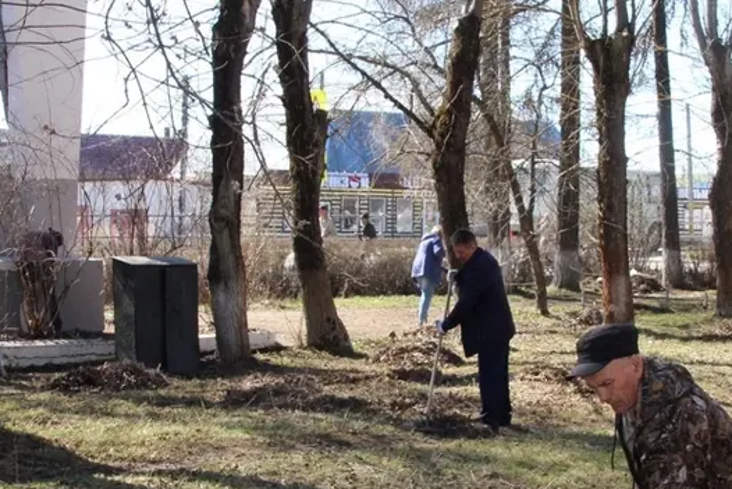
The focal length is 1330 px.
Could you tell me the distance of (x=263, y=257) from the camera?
25.7 meters

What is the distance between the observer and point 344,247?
28.7 m

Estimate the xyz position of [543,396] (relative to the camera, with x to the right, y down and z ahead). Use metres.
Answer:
(1.66, 1.42, 12.38)

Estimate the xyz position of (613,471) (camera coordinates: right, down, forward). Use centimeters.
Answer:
(162, 149, 861)

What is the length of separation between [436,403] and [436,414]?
67 cm

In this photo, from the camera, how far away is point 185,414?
11021mm

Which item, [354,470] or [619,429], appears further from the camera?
[354,470]

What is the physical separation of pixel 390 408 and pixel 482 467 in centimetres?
257

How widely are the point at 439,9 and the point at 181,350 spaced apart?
783 cm

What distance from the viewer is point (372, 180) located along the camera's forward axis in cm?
3663

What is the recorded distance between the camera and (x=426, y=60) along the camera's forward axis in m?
20.1

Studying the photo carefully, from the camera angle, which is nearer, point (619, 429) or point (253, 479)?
point (619, 429)

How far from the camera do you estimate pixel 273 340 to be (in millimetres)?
15923

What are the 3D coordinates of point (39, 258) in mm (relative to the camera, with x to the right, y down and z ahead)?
(-3660, 170, 15282)

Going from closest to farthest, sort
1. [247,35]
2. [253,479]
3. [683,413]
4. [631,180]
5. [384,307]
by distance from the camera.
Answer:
[683,413], [253,479], [247,35], [384,307], [631,180]

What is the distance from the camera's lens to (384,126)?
81.9 ft

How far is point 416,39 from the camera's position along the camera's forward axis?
19282mm

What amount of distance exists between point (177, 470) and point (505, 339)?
2910 mm

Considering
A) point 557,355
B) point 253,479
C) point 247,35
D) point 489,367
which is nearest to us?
point 253,479

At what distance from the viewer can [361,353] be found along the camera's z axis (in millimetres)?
15672

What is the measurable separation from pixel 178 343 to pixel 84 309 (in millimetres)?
2516

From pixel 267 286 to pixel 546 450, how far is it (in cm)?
1665

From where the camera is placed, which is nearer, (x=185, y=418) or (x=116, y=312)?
(x=185, y=418)
